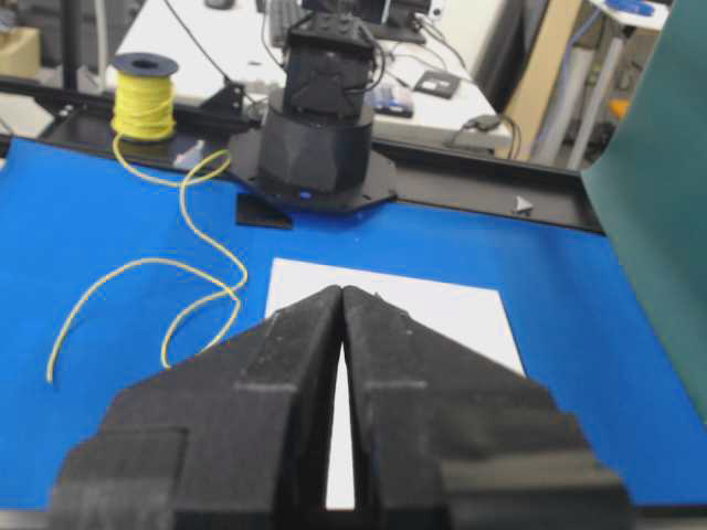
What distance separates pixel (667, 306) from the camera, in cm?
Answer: Roughly 61.3 cm.
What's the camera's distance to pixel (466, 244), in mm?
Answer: I'd say 751 mm.
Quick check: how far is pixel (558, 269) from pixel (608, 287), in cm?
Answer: About 5.1 cm apart.
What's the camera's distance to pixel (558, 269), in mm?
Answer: Its depth is about 736 mm.
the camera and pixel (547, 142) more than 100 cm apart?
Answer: yes
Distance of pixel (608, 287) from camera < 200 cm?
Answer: yes
